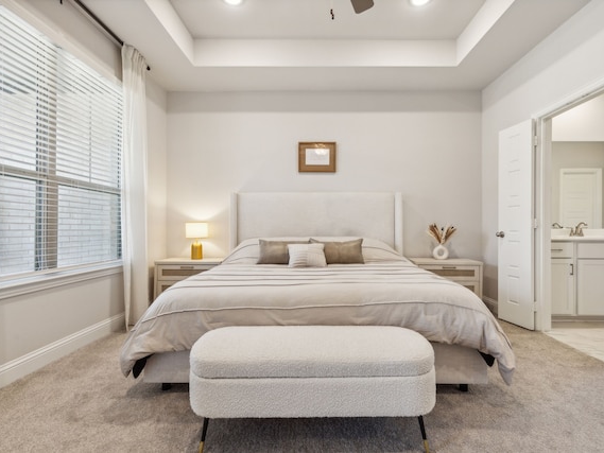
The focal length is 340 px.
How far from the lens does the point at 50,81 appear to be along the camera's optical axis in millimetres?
2652

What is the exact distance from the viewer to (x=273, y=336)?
160 cm

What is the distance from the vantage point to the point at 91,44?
2996 millimetres

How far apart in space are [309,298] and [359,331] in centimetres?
38

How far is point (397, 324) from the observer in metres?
1.85

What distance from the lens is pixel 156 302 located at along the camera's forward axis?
2.00 metres

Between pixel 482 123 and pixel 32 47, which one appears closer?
pixel 32 47

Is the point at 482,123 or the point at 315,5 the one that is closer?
the point at 315,5

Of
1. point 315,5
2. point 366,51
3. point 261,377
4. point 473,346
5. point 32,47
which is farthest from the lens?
point 366,51

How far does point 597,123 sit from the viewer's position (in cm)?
388

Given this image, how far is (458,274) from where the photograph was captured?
12.2ft

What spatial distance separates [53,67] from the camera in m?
2.67

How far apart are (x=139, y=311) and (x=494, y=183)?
4095mm

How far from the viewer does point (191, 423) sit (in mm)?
1743

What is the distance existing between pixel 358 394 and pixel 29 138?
8.87 feet

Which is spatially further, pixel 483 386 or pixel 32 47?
pixel 32 47

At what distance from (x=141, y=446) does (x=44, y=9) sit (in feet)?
9.59

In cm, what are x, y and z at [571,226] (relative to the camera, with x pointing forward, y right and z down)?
(392, 319, 0)

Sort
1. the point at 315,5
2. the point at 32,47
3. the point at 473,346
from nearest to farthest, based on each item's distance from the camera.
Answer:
the point at 473,346
the point at 32,47
the point at 315,5

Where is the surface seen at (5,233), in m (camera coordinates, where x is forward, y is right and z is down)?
(2.27, -1.88, 0.05)

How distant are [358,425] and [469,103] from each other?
396cm

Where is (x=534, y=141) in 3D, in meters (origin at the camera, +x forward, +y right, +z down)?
(3.17, 2.21, -0.81)

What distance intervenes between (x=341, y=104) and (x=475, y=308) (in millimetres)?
3100
